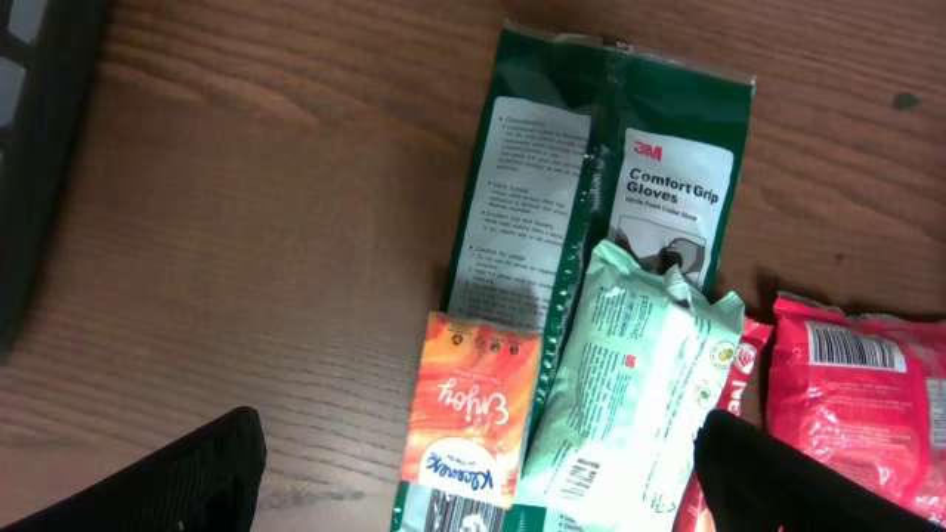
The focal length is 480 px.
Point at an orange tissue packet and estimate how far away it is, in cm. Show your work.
Pixel: (478, 371)
Edge pixels: (455, 494), (487, 324)
Size in the image = √((487 − 455)² + (494 − 324)²) = 173 px
Real size ≈ 7.4 cm
Distance = focal length × real size ÷ size in the image = 480 × 7.4 ÷ 173 = 20.5 cm
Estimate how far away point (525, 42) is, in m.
0.256
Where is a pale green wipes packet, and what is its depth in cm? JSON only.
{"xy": [655, 339], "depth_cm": 21.3}
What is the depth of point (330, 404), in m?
0.243
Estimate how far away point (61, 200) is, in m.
0.243
